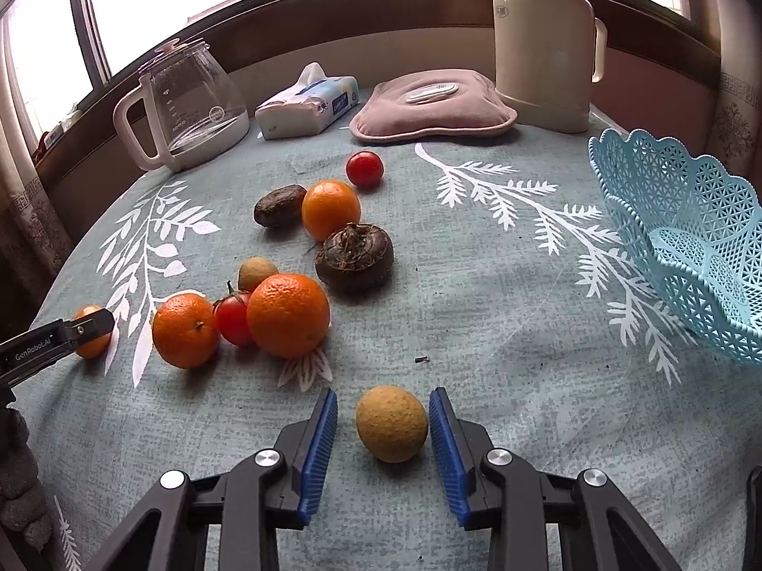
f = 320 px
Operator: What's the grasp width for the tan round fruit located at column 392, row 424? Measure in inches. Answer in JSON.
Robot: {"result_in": 1.0}
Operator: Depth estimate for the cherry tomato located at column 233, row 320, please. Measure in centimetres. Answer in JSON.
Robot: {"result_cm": 14.7}
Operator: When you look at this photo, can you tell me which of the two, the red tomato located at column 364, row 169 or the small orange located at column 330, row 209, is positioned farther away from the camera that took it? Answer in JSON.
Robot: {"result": "red tomato"}
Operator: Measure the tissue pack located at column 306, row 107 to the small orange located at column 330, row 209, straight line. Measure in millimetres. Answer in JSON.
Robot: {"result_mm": 230}
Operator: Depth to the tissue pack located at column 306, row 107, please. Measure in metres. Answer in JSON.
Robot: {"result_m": 0.312}
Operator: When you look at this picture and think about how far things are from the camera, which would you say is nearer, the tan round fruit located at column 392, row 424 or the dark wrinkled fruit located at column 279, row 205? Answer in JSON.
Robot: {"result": "tan round fruit"}
